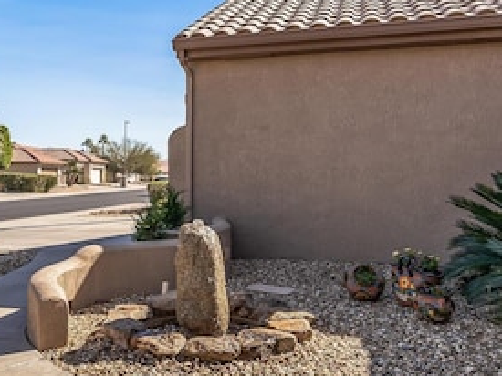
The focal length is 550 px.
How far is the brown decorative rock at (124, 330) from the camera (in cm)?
510.2
